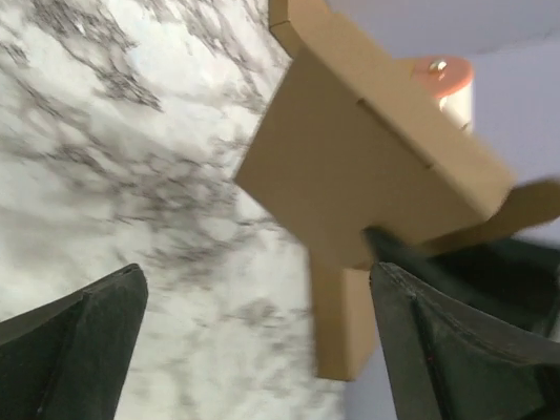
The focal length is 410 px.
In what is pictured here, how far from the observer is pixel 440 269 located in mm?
276

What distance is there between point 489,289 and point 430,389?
0.709 ft

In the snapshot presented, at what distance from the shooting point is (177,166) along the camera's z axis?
381 mm

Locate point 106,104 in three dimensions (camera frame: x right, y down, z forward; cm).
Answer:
(-13.1, -8.0, 31.1)

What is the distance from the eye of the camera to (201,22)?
0.43 meters

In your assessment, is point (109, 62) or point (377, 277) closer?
point (377, 277)

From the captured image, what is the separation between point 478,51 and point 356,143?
30.79 inches

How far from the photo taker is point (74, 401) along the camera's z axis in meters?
0.09

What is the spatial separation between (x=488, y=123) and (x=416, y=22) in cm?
24.3

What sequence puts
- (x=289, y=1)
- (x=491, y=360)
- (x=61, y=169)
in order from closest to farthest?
(x=491, y=360) < (x=61, y=169) < (x=289, y=1)

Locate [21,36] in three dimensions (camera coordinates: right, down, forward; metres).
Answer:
(-0.160, -0.107, 0.254)

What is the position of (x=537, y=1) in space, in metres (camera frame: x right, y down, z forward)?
(0.447, -0.362, 0.719)

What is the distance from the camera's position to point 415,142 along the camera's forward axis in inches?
8.16

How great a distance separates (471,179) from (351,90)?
0.07m

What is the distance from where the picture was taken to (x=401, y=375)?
0.380 feet

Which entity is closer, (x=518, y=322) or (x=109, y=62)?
(x=518, y=322)

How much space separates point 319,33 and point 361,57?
0.081ft

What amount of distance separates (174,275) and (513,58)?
2.659 ft

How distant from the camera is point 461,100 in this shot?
0.54m

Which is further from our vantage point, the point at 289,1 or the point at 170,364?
the point at 289,1

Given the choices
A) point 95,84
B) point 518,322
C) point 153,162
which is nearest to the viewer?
point 518,322

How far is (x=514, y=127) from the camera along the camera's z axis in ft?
2.62

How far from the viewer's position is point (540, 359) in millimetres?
62
